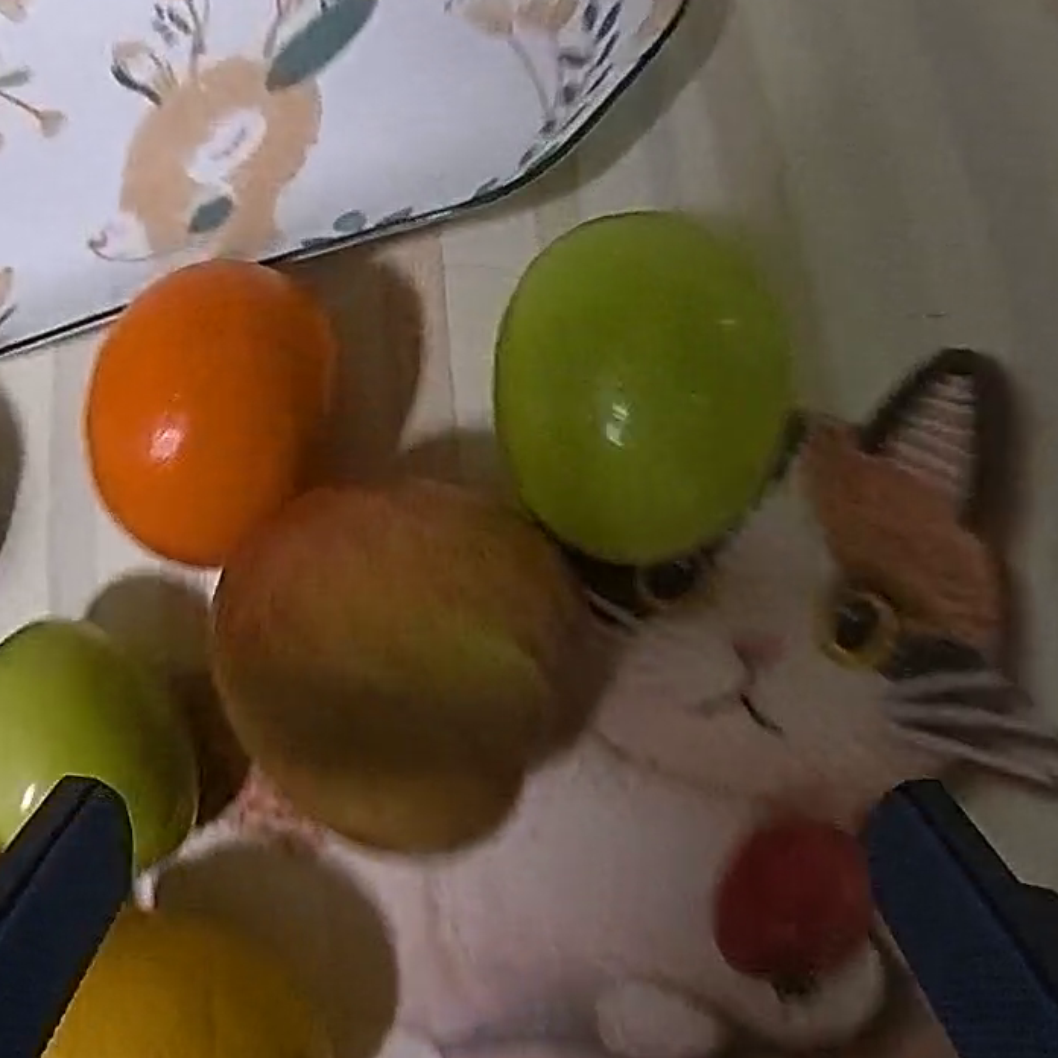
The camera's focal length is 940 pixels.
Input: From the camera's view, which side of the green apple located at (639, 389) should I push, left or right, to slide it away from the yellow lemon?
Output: left
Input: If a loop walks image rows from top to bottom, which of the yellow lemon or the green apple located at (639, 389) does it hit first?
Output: the green apple
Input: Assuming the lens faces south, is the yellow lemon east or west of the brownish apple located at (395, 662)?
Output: east
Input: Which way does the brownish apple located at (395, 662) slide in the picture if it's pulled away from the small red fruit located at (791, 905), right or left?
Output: left
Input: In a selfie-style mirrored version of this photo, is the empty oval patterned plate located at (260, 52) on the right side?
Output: yes
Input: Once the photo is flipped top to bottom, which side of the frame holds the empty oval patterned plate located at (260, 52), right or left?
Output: left
